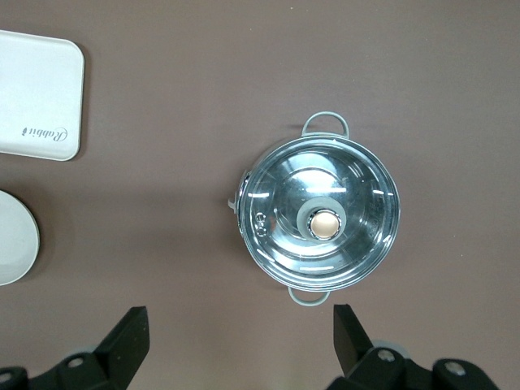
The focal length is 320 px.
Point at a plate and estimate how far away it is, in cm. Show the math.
Pixel: (19, 227)
Endpoints: (19, 201), (19, 279)
Apparent size = 279 - 201 = 78 px
Real size: about 15.6 cm
Depth = focal length * real size / apparent size = 320 * 15.6 / 78 = 64.0 cm
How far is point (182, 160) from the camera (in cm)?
60.1
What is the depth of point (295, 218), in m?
0.572
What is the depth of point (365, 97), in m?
0.576
